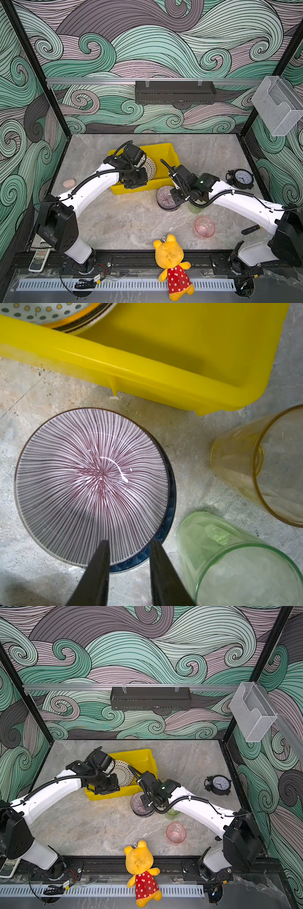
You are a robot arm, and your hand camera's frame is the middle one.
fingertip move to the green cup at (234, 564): right: 7.7 centimeters, down: 3.7 centimeters and forward: 1.4 centimeters
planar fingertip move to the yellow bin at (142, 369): right: 1.0 centimeters and up: 8.3 centimeters
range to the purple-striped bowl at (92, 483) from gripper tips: 8.6 centimeters
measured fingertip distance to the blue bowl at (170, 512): 4.7 centimeters
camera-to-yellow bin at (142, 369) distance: 11.1 centimeters
